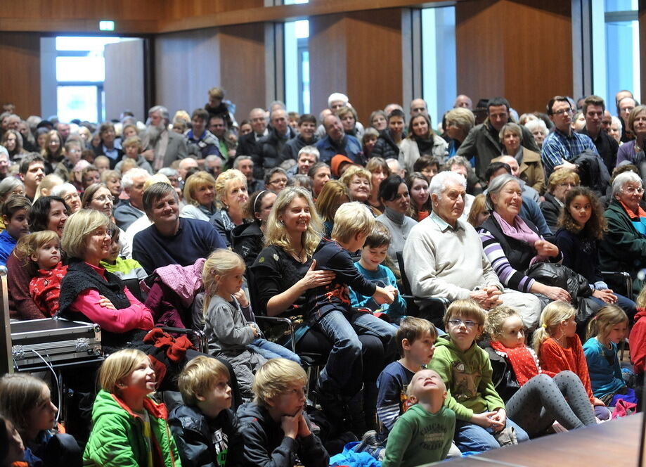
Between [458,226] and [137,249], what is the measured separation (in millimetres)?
1780

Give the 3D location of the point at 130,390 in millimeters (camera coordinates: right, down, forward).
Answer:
(-687, 561, 3270)

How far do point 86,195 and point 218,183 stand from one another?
86 centimetres

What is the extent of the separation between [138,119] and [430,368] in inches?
509

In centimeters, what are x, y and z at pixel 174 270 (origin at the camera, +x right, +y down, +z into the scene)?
(-71, 18, 436)

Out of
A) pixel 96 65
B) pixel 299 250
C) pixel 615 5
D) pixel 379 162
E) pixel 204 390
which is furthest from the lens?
pixel 96 65

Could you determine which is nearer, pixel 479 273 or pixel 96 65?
pixel 479 273

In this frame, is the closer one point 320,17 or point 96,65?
point 320,17

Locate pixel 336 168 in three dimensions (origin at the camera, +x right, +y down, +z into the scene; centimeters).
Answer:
(11, -56, 783)

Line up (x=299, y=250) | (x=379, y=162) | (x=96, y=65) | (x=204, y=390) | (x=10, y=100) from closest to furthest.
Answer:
(x=204, y=390), (x=299, y=250), (x=379, y=162), (x=10, y=100), (x=96, y=65)

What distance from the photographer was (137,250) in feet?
16.0

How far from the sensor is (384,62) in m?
13.2

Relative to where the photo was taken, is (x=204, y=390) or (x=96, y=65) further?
(x=96, y=65)

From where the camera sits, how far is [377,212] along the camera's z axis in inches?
241

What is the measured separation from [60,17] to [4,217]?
11.2 metres

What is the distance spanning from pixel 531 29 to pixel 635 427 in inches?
396

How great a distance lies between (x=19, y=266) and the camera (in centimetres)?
423

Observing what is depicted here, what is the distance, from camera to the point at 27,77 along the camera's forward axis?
50.1ft

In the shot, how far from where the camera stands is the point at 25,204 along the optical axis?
4910 mm

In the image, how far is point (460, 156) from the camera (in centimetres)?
742

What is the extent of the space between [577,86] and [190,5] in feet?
21.9

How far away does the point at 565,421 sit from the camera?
4199mm

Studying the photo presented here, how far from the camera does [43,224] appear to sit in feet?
15.7
